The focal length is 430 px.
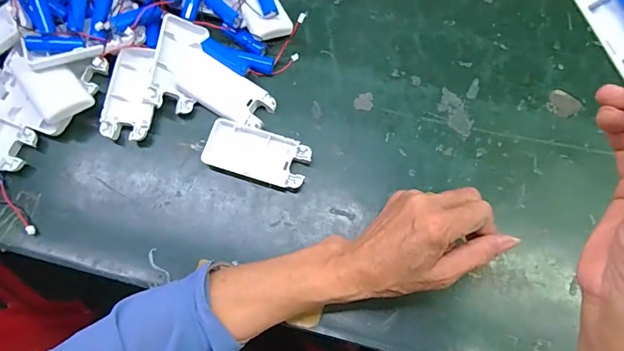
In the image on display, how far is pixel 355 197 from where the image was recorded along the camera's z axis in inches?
15.40

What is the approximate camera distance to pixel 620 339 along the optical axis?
0.21 meters

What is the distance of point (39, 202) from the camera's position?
0.39 metres

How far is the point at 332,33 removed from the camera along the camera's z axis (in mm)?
436

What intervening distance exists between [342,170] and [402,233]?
0.11 meters

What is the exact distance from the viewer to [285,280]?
0.33 meters

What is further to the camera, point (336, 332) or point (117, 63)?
point (117, 63)

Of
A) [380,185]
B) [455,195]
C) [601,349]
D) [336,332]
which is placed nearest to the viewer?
[601,349]

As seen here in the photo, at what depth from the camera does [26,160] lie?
1.302ft

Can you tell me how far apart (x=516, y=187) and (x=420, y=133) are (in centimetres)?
10.2

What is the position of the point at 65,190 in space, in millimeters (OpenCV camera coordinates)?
(-226, 14, 390)

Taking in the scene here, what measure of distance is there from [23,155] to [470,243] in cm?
40.2

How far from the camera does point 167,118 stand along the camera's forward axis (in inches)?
16.25

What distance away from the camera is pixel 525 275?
375 mm

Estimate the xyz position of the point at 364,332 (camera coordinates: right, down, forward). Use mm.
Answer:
(45, 133, 362)

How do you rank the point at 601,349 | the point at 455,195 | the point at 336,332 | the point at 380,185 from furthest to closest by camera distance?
the point at 380,185 > the point at 336,332 > the point at 455,195 > the point at 601,349

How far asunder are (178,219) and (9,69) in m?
0.22

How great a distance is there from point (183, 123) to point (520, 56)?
1.129ft

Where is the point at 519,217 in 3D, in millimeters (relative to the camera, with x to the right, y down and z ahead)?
(189, 38, 388)

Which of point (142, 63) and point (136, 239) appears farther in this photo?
point (142, 63)

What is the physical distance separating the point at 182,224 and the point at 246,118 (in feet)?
0.37

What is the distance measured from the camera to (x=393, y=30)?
44.0 centimetres
